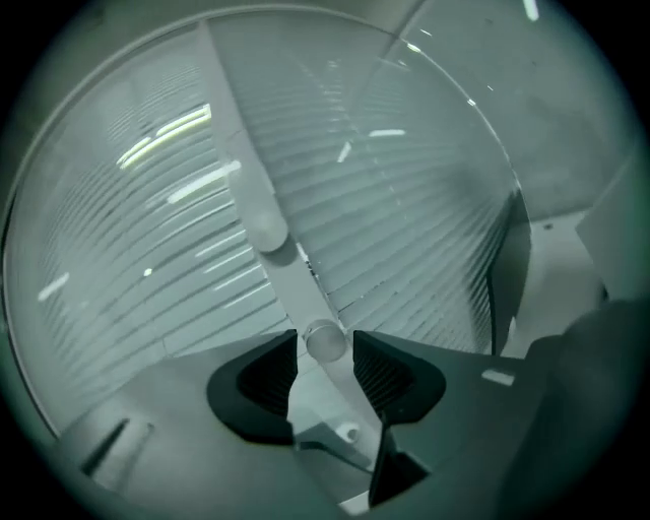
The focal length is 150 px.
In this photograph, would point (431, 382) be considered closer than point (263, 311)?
Yes

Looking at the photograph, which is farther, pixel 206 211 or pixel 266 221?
pixel 206 211

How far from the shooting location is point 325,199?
16.3cm

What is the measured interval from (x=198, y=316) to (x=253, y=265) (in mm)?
78

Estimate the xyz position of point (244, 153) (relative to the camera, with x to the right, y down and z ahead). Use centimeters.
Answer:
(-7.1, -9.2, 11.1)

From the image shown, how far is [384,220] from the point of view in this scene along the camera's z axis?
0.179 metres

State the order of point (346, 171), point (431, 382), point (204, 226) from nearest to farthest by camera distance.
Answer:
point (431, 382) < point (204, 226) < point (346, 171)

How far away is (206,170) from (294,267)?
154 mm

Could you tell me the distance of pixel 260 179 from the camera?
113 millimetres

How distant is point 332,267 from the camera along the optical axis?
0.522 feet

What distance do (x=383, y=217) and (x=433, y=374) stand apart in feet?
0.557

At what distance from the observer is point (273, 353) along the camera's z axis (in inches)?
2.85

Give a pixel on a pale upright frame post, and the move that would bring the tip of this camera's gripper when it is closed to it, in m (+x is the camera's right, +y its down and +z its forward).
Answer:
(289, 289), offset (-0.035, -0.029, 0.003)

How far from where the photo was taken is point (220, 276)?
0.131m

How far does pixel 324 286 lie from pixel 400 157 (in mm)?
220

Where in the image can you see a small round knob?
(325, 340)

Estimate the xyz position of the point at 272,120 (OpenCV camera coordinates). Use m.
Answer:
(-0.068, -0.178, 0.153)

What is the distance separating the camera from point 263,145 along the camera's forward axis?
149 millimetres

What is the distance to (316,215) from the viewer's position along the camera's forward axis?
16.0cm
